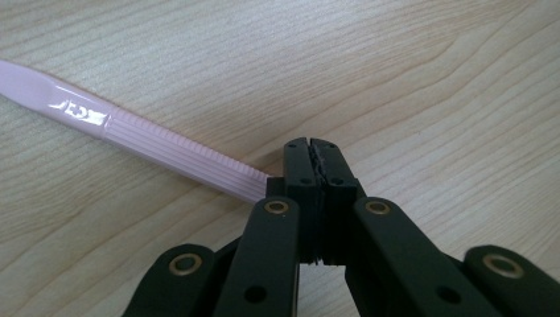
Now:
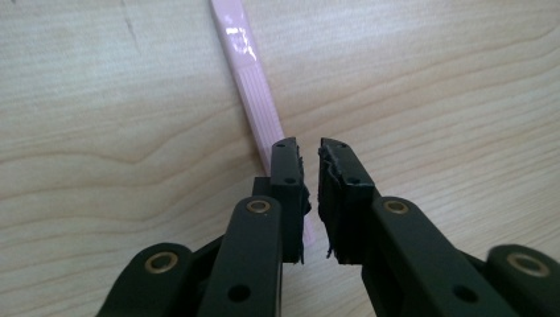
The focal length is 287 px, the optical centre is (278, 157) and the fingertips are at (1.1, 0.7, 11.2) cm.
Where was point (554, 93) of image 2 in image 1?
[470, 115]
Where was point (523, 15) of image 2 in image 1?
[408, 36]
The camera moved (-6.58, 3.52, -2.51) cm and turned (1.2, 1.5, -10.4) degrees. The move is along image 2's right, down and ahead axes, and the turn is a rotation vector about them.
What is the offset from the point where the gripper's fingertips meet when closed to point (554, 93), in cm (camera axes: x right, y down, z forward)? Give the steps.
Match in image 1: (470, 115)
Lens distortion: small
Corrected for the turn = (470, 115) rotated by (-1.2, -1.5, 10.4) degrees = (463, 156)
Parallax in x = 463 - 554 = -91 px
Pixels from centre = 463 - 278 = 185 px
Depth = (focal length · move right - pixels from centre · move ahead) / parallax = (287 · (-6.58) - 185 · (-2.51)) / (-91) = (-1888.46 - (-464.35)) / (-91) = -1424.11 / (-91) = 15.6 cm
Right of the camera = (x - centre x) · depth / focal length = (554 - 278) · 15.6 / 287 = 15.0 cm
Down from the camera = (y - centre y) · depth / focal length = (93 - 157) · 15.6 / 287 = -3.5 cm
Offset = (right, down, depth) - fingertips = (15.0, -3.5, 15.6) - (1.1, 0.7, 11.2) = (13.9, -4.2, 4.4) cm
If I closed now, would that point be between the fingertips? no
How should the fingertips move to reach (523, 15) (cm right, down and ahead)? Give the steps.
Match in image 1: (408, 36)
Lens distortion: small
Corrected for the turn = (408, 36) rotated by (-1.2, -1.5, 10.4) degrees = (417, 69)
Parallax in x = 417 - 523 = -106 px
Pixels from centre = 417 - 278 = 139 px
Depth = (focal length · move right - pixels from centre · move ahead) / parallax = (287 · (-6.58) - 139 · (-2.51)) / (-106) = (-1888.46 - (-348.89)) / (-106) = -1539.57 / (-106) = 14.5 cm
Right of the camera ≈ 12.5 cm
Down from the camera ≈ -7.3 cm
Offset = (right, down, depth) - fingertips = (12.5, -7.3, 14.5) - (1.1, 0.7, 11.2) = (11.4, -8.0, 3.3) cm
If I closed now, would that point be between the fingertips? no
